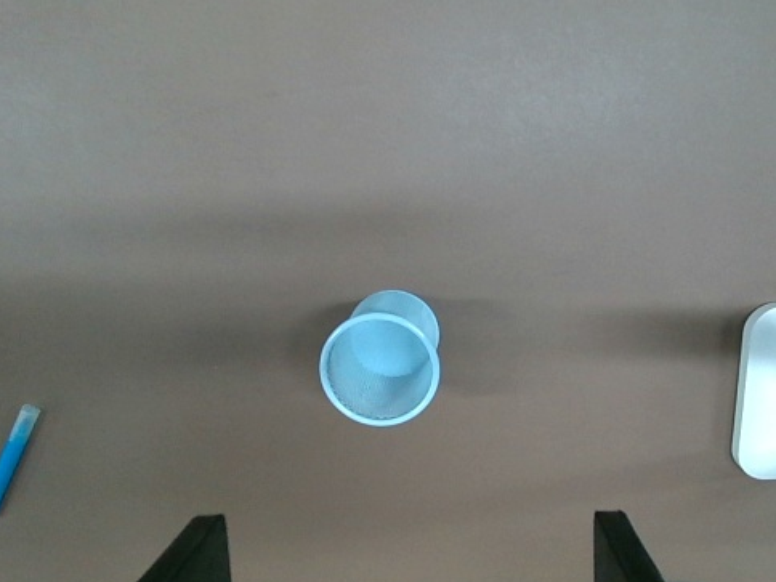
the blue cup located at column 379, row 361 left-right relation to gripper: Left
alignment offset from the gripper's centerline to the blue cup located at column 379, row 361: Left 5 centimetres and down 4 centimetres
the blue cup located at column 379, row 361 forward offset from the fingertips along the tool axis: 39 centimetres
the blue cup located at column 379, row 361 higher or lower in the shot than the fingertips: Higher
